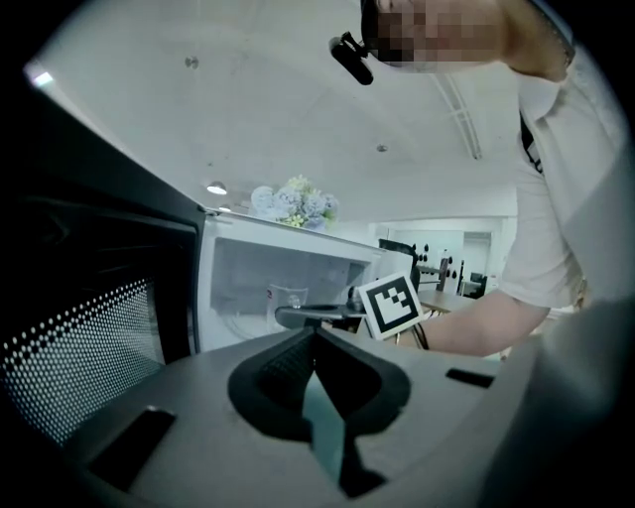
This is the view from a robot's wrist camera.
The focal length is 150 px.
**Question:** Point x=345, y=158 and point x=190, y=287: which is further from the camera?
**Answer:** point x=345, y=158

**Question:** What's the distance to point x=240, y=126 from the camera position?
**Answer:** ~2.49 m

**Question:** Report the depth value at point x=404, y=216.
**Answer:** ~3.57 m

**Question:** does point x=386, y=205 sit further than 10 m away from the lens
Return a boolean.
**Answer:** false

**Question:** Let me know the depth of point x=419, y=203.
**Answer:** ~3.23 m

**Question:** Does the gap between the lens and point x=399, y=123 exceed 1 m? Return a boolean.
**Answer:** true

